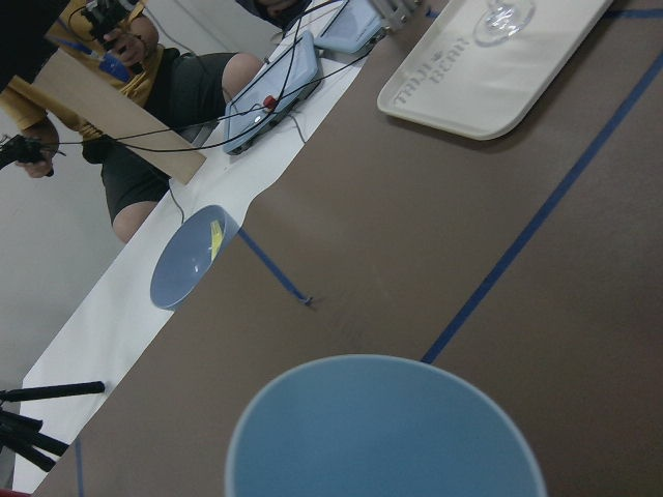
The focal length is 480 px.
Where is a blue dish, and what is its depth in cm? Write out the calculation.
Pixel: (190, 254)
Edge pixels: (152, 301), (223, 210)
Apparent span = √((223 − 152)² + (301 − 210)²) = 115 px
Actual span ≈ 19.2 cm
Distance from the camera = focal length × actual span ÷ apparent span = 480 × 19.2 ÷ 115 = 80.1 cm
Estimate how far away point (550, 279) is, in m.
0.353
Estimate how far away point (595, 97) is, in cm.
40.4
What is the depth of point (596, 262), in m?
0.336
